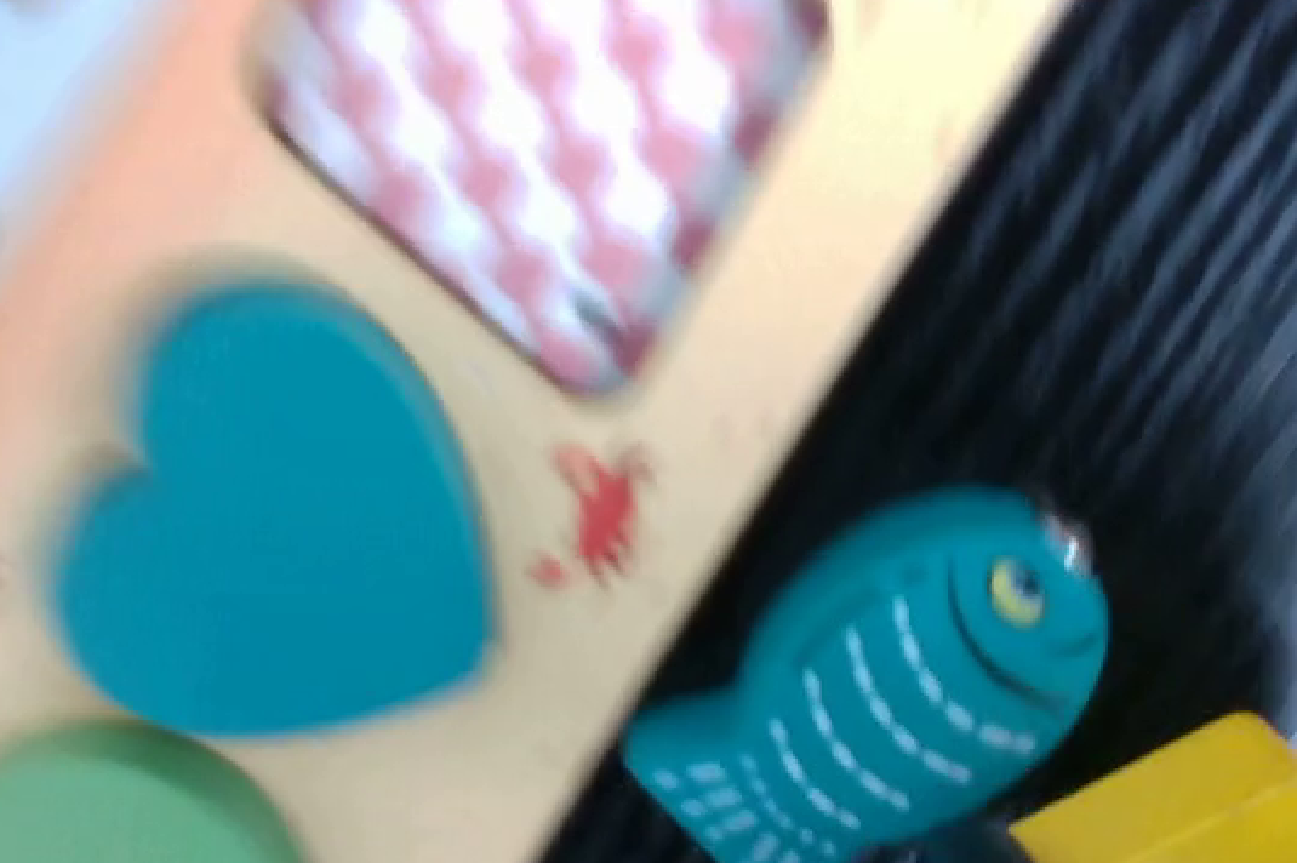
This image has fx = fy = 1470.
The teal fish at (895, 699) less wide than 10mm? no
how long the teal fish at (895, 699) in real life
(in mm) 43mm
